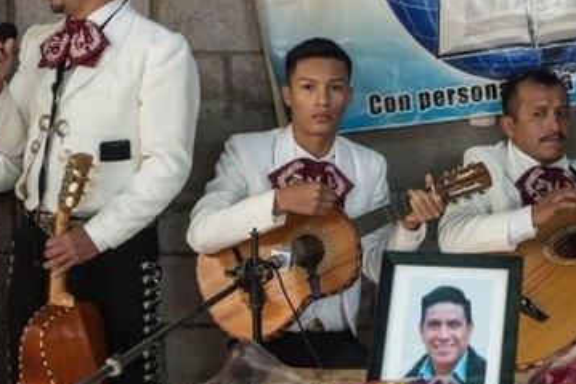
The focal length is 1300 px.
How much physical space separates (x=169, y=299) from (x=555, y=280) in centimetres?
144

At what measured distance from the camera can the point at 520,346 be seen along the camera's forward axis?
3499 mm

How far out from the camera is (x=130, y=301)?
12.3ft

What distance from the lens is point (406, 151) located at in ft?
14.2

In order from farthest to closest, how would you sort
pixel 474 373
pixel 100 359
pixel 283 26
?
pixel 283 26, pixel 100 359, pixel 474 373

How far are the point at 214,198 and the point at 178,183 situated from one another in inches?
7.9

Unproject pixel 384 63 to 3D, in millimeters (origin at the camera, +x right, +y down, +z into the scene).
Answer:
(317, -424, 4265)

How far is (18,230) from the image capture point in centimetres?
381

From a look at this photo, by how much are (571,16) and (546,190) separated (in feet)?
2.18

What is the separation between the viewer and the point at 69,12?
3790 mm

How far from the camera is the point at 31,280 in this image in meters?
3.77

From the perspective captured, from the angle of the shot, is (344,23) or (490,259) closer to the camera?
(490,259)

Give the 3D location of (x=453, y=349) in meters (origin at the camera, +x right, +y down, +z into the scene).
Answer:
(0.31, 0.30, 2.45)

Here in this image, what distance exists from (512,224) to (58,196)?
1266 millimetres

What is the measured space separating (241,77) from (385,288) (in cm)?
195

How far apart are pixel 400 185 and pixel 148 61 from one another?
3.51 feet

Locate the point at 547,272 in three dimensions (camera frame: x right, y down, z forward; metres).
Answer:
(0.73, 0.23, 3.61)

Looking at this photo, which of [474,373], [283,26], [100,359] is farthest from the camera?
[283,26]

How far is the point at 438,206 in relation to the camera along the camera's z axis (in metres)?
3.50

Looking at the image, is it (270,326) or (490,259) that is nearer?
(490,259)

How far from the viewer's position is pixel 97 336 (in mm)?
3614

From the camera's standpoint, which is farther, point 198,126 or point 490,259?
point 198,126

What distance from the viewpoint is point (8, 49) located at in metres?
3.55
